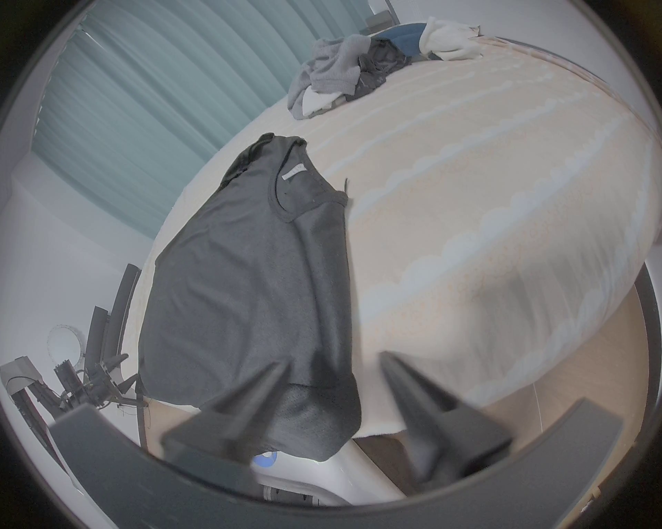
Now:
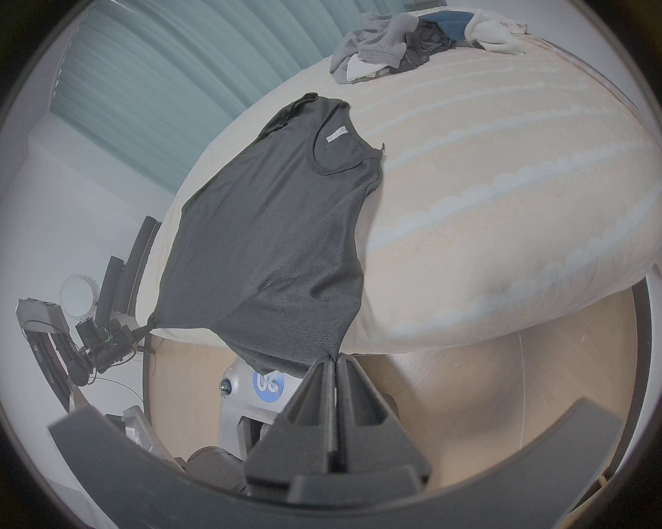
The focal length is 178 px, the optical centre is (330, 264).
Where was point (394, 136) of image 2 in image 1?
[354, 175]
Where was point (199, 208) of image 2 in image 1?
[169, 264]
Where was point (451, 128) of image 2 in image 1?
[419, 156]
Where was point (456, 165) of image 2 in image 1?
[431, 208]
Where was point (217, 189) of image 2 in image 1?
[183, 245]
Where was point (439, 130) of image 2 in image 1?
[405, 161]
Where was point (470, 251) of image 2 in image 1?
[459, 334]
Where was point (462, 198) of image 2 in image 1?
[444, 256]
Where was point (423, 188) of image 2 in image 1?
[391, 247]
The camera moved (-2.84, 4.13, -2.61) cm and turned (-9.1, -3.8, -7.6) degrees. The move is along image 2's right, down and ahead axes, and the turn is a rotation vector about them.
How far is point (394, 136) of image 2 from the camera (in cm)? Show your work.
Match in image 1: (354, 175)
Lens distortion: too large to triangulate
Depth by eye ≈ 17.3 cm
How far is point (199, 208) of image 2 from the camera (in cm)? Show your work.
Match in image 1: (169, 264)
Lens distortion: too large to triangulate
Depth by eye ≈ 40.7 cm
